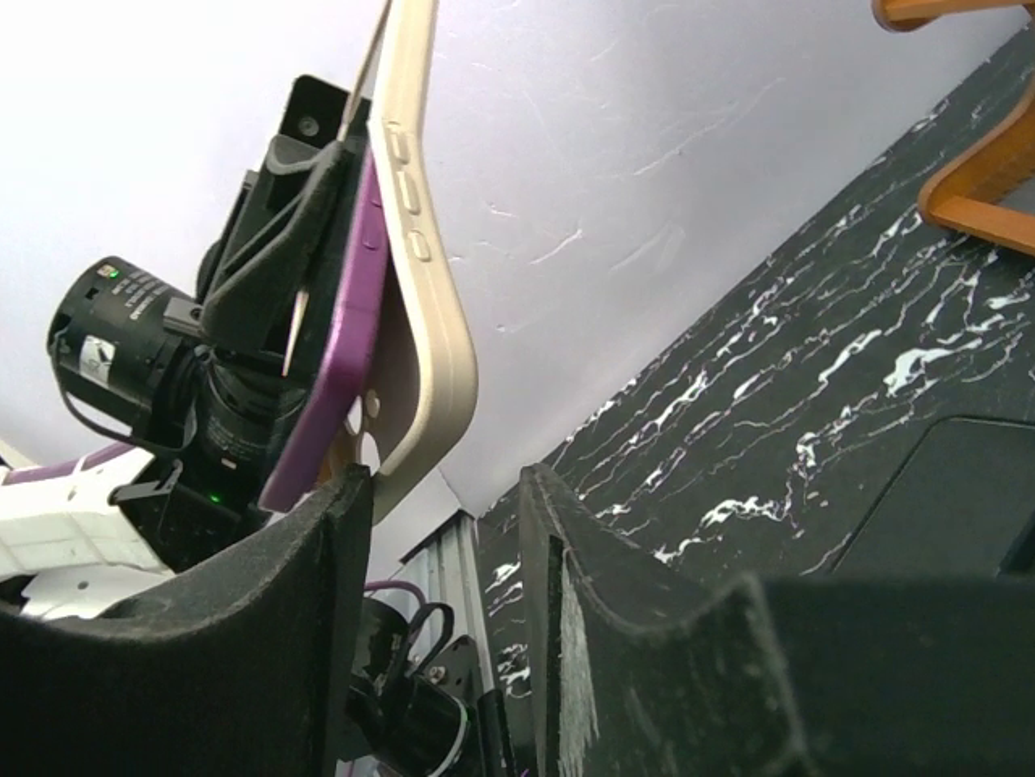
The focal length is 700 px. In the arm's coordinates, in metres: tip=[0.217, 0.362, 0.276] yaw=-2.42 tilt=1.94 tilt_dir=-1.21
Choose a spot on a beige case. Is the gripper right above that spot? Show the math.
Beige case: at (424, 373)
Going straight down, the gripper lands: below the picture
Offset right in the picture ≈ 0.017 m
Offset up in the picture ≈ -0.012 m, ignoring height (the point only appears above the landing spot because of the viewpoint)
Picture right, in the arm's axes = (cos(yaw), sin(yaw)) = (cos(-2.42), sin(-2.42)) = (-0.751, -0.661)
Picture up, in the arm's axes = (-sin(yaw), cos(yaw)) = (0.661, -0.751)
Move = offset right · picture right + offset up · picture up = 0.017 · (-0.751, -0.661) + (-0.012) · (0.661, -0.751) = (-0.021, -0.002) m
Goal = tip + move = (0.217, 0.362) + (-0.021, -0.002) = (0.196, 0.360) m
Distance to move = √((-0.021)² + (-0.002)²) = 0.021 m
Lined up (within 0.02 m)? 0.021 ≥ 0.02, so no
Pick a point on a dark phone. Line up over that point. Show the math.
Dark phone: at (971, 502)
Going straight down, the gripper lands: below the picture
Offset right in the picture ≈ 0.114 m
Offset up in the picture ≈ 0.157 m
Picture right, in the arm's axes = (cos(yaw), sin(yaw)) = (cos(-2.42), sin(-2.42)) = (-0.751, -0.661)
Picture up, in the arm's axes = (-sin(yaw), cos(yaw)) = (0.661, -0.751)
Move = offset right · picture right + offset up · picture up = 0.114 · (-0.751, -0.661) + 0.157 · (0.661, -0.751) = (0.018, -0.193) m
Goal = tip + move = (0.217, 0.362) + (0.018, -0.193) = (0.235, 0.169) m
Distance to move = √(0.018² + (-0.193)²) = 0.194 m
Lined up already (within 0.02 m)? 0.194 ≥ 0.02, so no
